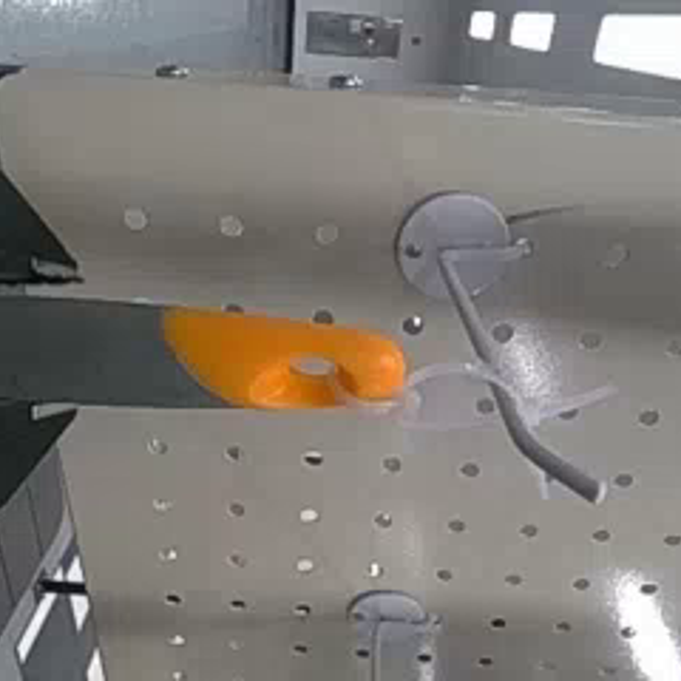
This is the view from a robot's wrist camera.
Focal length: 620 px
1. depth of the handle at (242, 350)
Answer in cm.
About 10.4 cm from the camera.
